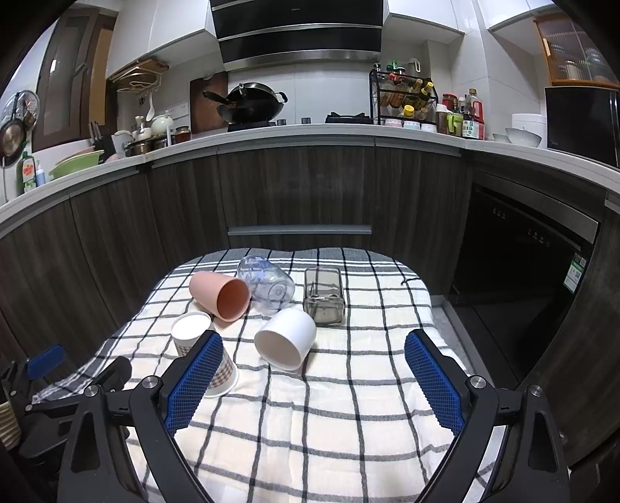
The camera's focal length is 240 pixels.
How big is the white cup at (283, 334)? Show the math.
Physical size ≈ 6.2 cm
Edges: (269, 320), (305, 356)
Apparent size = √((305 - 269)² + (356 - 320)²) = 51 px
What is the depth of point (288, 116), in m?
1.18
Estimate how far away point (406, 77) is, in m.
0.83
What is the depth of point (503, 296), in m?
0.58
